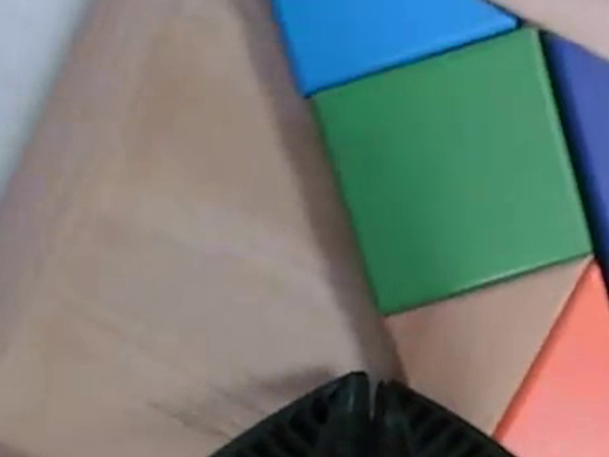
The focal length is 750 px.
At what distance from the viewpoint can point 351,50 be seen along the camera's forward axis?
11.9 centimetres

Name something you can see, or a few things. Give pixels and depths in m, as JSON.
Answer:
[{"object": "orange triangle", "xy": [581, 414], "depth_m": 0.116}]

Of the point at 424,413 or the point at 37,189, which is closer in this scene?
the point at 424,413

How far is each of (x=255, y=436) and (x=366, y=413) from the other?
2.2 centimetres

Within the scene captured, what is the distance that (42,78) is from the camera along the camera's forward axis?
5.15 inches

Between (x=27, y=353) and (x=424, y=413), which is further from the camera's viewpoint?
(x=27, y=353)

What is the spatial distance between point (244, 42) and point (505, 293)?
0.059 m

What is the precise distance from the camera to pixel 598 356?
115 mm

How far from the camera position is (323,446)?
103 millimetres

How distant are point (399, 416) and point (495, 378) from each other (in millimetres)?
19

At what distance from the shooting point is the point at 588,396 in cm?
11.5

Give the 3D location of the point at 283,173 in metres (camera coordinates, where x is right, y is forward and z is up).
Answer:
(-0.003, 0.127, 0.009)

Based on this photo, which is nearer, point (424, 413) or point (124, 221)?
point (424, 413)

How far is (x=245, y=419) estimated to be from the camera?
0.425 feet

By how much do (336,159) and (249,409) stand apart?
46mm

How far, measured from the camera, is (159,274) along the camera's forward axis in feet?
0.426

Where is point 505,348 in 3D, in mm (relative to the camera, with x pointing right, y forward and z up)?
(32, 116, -19)

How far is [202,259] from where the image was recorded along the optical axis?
129 mm
